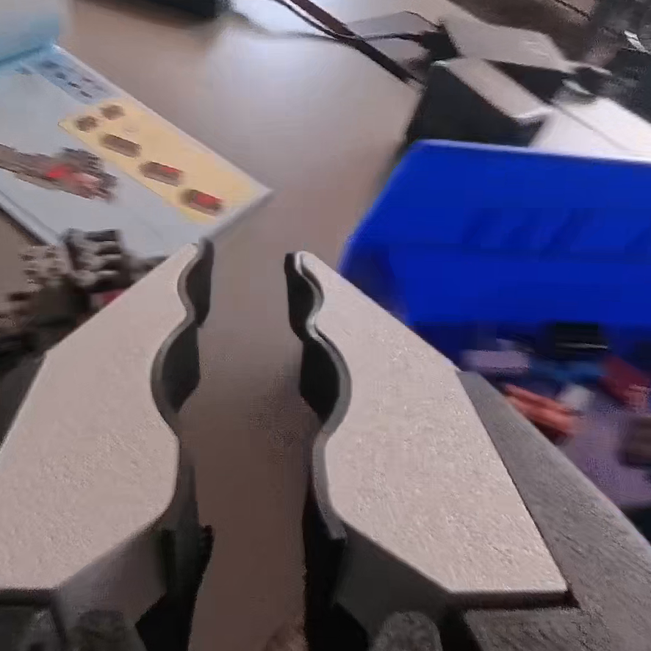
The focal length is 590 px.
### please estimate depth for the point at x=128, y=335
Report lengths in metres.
0.098 metres

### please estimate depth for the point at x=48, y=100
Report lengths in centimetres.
35.0 centimetres

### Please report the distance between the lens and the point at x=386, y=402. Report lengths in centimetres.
9.2 centimetres

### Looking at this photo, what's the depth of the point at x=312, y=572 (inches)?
8.3 inches

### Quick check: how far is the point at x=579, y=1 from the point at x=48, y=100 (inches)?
145.6 inches

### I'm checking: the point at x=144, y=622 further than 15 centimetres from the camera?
yes

